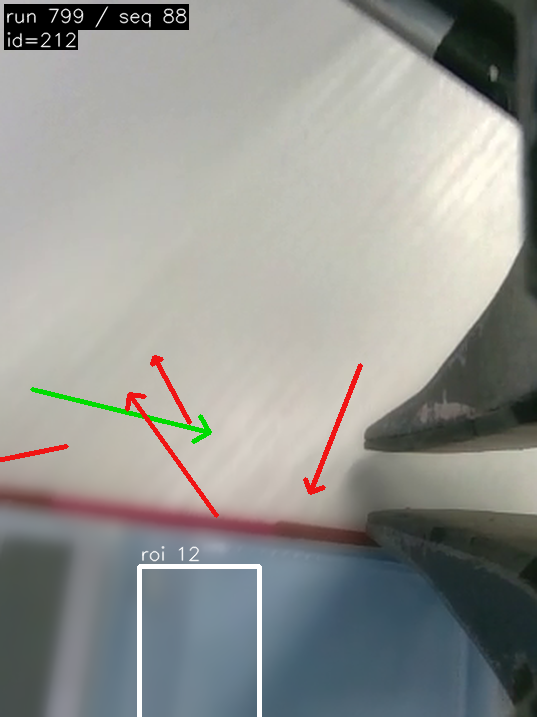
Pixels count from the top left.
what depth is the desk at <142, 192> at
175 mm
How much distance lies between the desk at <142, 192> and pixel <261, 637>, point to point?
105 mm
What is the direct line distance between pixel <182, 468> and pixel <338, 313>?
50 mm
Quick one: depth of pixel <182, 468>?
149 mm
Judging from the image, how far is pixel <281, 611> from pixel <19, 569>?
52 mm
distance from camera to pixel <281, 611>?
137 mm
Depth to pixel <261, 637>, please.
134 mm
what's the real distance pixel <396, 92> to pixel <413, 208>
34 mm
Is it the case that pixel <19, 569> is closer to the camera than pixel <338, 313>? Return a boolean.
True
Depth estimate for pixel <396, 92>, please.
195 mm
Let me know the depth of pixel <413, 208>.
180 mm
